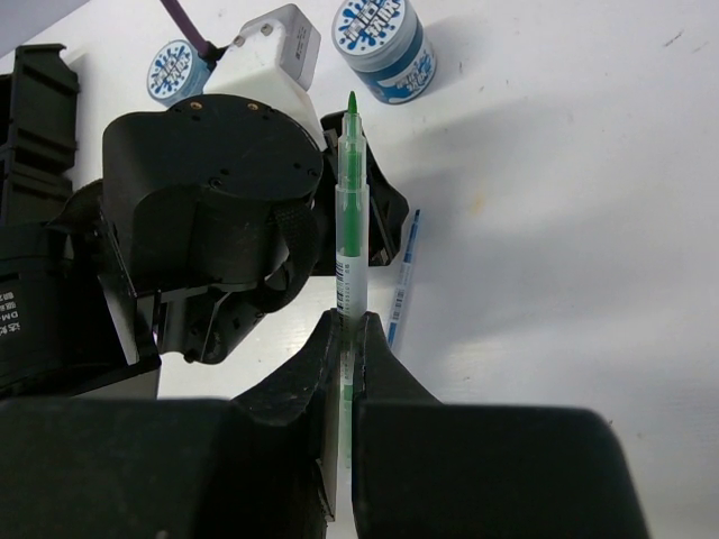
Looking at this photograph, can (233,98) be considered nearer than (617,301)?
Yes

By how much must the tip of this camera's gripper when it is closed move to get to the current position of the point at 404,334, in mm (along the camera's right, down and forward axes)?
(34, 34, 198)

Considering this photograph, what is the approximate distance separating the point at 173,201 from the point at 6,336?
0.252 ft

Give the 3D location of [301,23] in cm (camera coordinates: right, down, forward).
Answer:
(-3.5, -12.4, 22.4)

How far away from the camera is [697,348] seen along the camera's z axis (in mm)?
267

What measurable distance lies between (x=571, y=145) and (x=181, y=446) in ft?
1.13

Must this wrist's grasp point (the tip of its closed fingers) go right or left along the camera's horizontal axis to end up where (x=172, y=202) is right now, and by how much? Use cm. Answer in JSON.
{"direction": "left", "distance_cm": 5.4}

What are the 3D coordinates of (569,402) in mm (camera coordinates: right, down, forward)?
(133, 91, 292)

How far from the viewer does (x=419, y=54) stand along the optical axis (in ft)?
1.12

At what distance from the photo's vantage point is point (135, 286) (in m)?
0.15

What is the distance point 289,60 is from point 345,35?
14.1cm

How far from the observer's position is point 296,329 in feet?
1.28

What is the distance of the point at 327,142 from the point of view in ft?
0.79

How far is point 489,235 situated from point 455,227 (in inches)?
1.06

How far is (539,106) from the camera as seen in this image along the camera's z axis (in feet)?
1.09

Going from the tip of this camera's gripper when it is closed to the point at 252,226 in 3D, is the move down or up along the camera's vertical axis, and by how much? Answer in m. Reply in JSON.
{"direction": "up", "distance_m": 0.032}

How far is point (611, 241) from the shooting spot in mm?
296

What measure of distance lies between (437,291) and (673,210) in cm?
16.6

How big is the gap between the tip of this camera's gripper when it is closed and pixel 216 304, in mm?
64

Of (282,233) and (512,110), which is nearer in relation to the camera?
(282,233)

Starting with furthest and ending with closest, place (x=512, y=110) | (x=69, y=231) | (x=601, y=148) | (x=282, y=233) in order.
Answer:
1. (x=512, y=110)
2. (x=601, y=148)
3. (x=69, y=231)
4. (x=282, y=233)

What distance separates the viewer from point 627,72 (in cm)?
31.0

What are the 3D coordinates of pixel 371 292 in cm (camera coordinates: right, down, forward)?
(0.2, 2.2, 36.5)

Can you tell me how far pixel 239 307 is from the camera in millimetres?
193

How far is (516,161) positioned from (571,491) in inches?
13.09

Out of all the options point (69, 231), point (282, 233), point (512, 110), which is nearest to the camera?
point (282, 233)

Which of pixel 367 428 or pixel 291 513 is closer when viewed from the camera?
pixel 367 428
